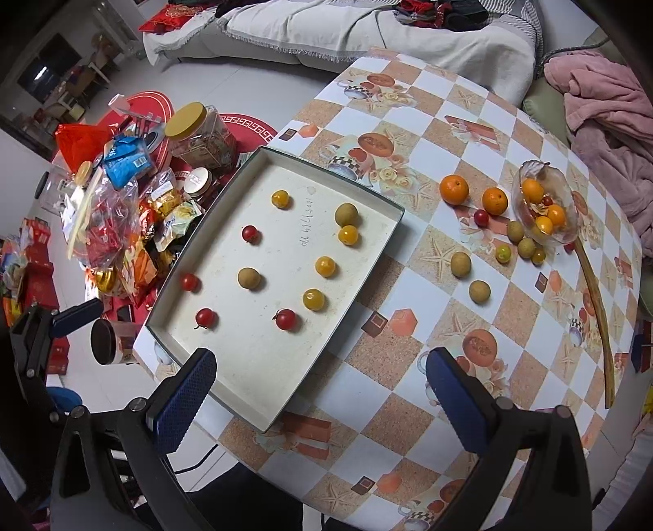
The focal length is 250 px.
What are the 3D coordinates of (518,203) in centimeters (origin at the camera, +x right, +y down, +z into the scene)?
(25.7, -9.7, 24.0)

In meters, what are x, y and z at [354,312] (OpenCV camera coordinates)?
(0.038, 0.038, 0.280)

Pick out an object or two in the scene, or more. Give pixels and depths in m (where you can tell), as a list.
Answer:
- longan (249, 279): 0.277 m
- wooden stick (598, 310)
- shallow white tray (229, 196): 0.310 m
- red tomato (205, 317): 0.280 m
- glass bowl (545, 204)

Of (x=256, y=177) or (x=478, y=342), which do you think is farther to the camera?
(x=256, y=177)

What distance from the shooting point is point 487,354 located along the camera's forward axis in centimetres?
24.5

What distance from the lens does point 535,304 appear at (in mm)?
244

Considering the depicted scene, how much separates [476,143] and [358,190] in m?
0.229

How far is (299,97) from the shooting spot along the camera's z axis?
1.060 m

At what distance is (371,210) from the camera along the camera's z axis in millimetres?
298

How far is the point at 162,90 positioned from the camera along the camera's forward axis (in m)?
1.382

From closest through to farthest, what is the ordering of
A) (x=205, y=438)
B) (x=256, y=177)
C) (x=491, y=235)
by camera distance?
(x=491, y=235), (x=256, y=177), (x=205, y=438)

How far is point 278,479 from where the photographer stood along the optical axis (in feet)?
0.799

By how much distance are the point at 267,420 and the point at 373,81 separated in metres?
0.556

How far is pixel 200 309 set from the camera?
11.86 inches

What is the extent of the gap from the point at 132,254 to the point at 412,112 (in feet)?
1.993

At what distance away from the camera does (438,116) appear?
31.6 cm

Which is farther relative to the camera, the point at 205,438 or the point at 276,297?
the point at 205,438

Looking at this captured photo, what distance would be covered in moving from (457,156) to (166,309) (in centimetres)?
47.1
